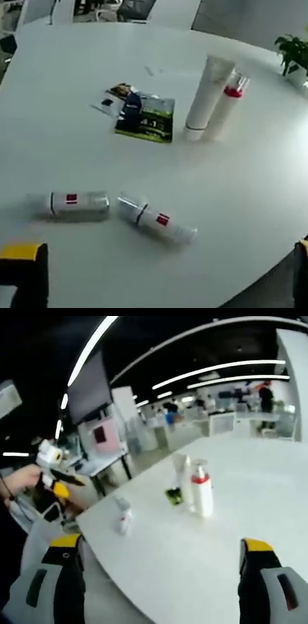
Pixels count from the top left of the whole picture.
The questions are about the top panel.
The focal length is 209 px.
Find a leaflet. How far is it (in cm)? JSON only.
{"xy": [150, 120], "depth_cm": 44.4}
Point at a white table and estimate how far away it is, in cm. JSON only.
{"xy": [267, 181], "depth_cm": 41.9}
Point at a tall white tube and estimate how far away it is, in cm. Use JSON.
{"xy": [206, 94], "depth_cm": 35.7}
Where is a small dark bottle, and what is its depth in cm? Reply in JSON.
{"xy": [132, 109], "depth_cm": 45.4}
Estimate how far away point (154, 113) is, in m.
0.46
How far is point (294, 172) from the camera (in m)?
0.47
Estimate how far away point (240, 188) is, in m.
0.39
